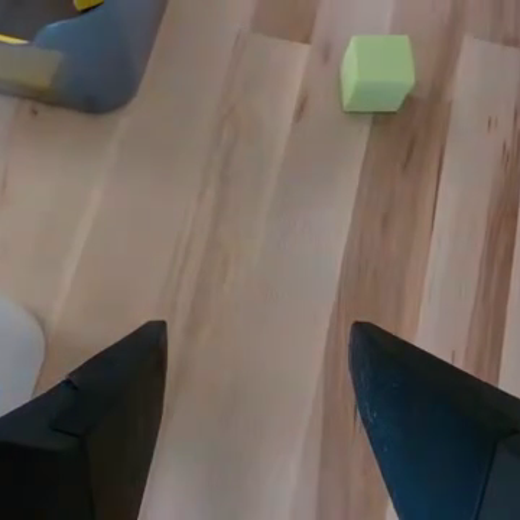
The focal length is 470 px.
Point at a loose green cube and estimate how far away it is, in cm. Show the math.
Position in the image: (379, 72)
Edge pixels: (377, 35), (377, 111)
Size in pixels = 111 - 35 = 76 px
True size ~ 3.9 cm
Depth = focal length * true size / size in pixels = 470 * 3.9 / 76 = 24.1 cm
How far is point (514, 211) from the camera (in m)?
0.26
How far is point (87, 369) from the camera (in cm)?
7.9
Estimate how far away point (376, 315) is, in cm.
24.2
